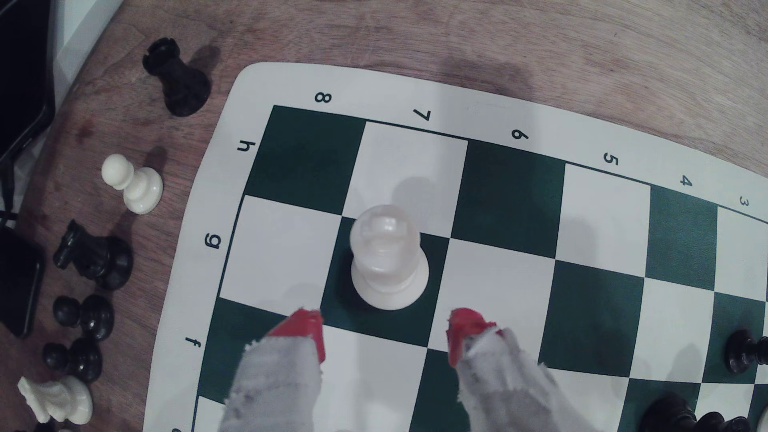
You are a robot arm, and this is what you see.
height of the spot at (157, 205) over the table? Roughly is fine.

0 millimetres

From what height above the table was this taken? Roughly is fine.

160 millimetres

